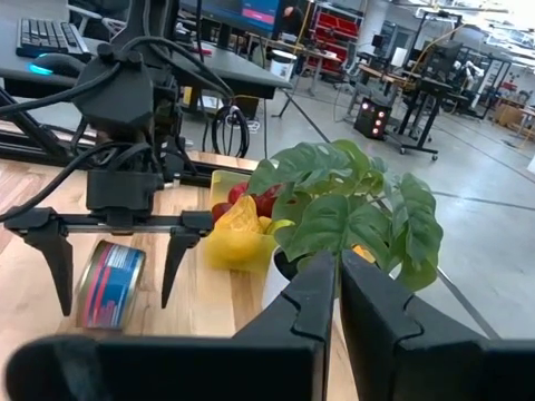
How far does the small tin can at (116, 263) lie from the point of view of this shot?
Approximately 36 cm
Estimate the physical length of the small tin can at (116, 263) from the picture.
Approximately 8 cm
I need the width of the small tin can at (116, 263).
Approximately 5 cm
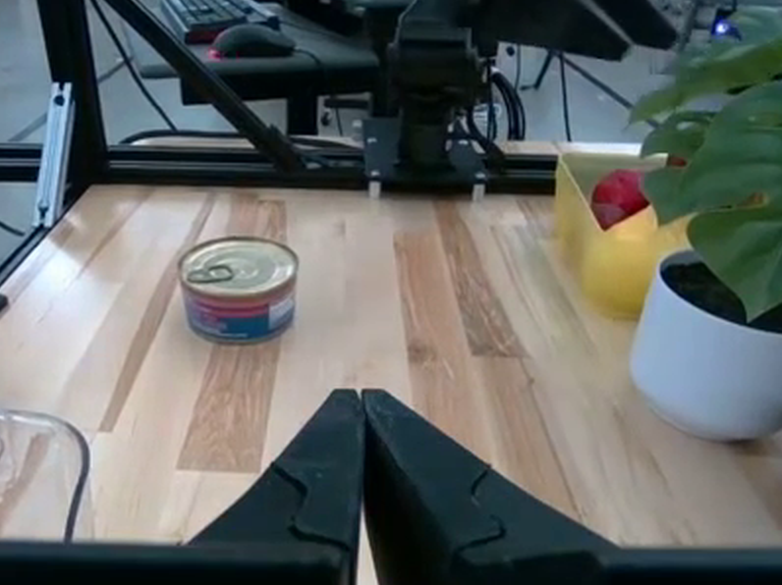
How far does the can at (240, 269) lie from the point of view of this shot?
Approximately 45 cm
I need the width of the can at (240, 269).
Approximately 8 cm
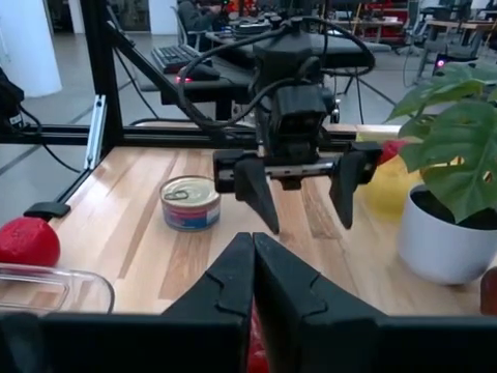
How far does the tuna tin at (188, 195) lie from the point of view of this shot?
Approximately 46 cm
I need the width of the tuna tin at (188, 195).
Approximately 8 cm
